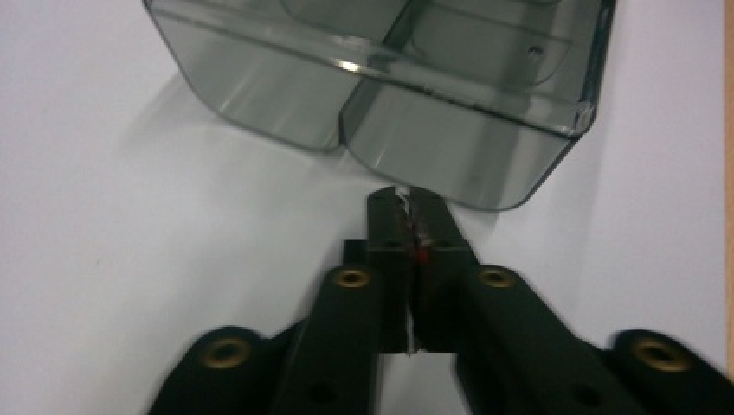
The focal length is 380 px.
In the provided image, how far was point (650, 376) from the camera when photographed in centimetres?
5.1

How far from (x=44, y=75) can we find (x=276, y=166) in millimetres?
112

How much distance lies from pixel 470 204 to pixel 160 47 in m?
0.15

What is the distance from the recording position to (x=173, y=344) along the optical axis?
10.4 cm

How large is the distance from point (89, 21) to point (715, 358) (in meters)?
0.27

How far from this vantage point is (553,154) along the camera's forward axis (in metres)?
0.09

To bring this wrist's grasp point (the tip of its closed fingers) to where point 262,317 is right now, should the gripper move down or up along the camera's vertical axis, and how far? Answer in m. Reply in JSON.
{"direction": "down", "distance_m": 0.025}

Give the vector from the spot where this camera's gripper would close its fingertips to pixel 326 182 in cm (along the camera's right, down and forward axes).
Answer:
(-2.4, -1.5, 1.7)

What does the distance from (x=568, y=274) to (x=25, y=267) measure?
0.17m

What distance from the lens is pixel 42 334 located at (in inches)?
4.14

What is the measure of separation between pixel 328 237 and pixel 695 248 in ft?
0.38

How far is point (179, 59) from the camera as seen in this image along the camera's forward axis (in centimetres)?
11.9

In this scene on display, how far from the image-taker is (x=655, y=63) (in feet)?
0.53

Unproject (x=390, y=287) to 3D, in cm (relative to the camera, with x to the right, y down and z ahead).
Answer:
(0.5, 1.7, 7.6)

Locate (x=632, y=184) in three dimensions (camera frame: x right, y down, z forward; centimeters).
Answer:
(9.4, -0.8, 13.0)

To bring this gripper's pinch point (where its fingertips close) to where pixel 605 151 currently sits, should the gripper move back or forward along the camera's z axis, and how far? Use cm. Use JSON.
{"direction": "forward", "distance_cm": 2.5}

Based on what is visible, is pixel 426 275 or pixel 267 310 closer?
pixel 426 275

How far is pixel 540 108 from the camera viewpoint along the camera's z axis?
8.4 cm

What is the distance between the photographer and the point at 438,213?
91mm

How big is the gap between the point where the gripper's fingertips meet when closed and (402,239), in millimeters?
32

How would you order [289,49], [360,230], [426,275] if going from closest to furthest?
[426,275] → [289,49] → [360,230]

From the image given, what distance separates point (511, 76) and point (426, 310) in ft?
0.38

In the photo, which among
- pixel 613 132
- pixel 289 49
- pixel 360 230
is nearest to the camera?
pixel 289 49

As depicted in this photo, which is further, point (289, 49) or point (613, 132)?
point (613, 132)

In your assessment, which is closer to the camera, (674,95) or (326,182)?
(326,182)

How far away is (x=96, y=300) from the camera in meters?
0.11

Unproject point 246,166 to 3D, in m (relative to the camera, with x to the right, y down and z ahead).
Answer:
(-0.042, -0.014, 0.133)
